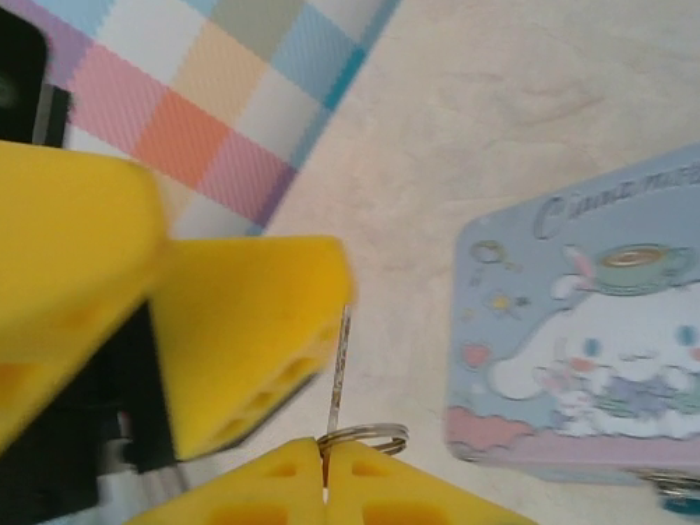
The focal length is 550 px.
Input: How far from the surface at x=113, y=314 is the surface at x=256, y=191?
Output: 650 millimetres.
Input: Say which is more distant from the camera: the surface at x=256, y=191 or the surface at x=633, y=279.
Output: The surface at x=256, y=191.
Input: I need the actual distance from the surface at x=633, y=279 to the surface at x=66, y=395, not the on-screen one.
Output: 212 millimetres.
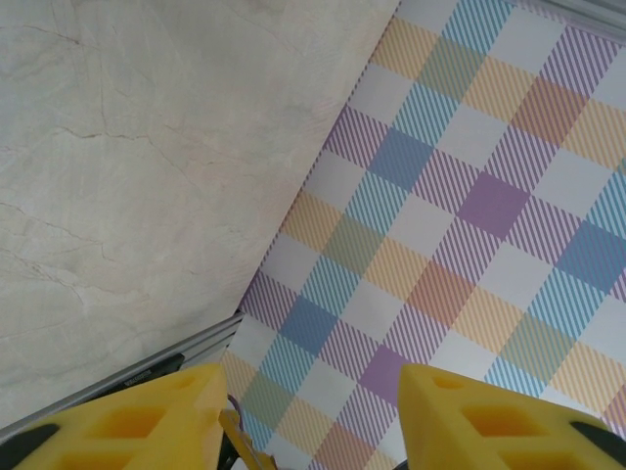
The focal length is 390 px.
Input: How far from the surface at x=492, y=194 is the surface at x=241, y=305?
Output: 506 millimetres.
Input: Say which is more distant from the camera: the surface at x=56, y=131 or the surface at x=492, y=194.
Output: The surface at x=492, y=194.
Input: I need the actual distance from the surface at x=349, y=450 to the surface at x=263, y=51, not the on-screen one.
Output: 691 millimetres.
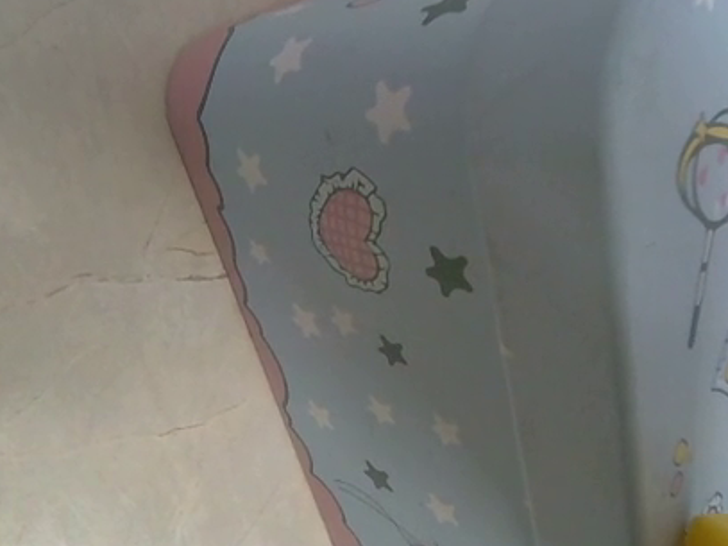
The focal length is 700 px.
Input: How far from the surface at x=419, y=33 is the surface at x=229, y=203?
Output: 46 millimetres.
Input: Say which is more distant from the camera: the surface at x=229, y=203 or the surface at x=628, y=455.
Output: The surface at x=229, y=203.
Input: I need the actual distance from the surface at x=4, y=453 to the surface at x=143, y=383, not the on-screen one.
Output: 24 millimetres.
